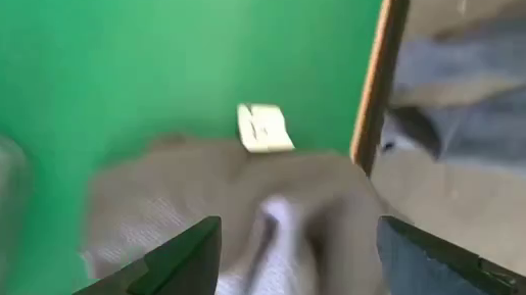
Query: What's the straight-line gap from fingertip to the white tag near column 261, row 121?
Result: 171 mm in a straight line.
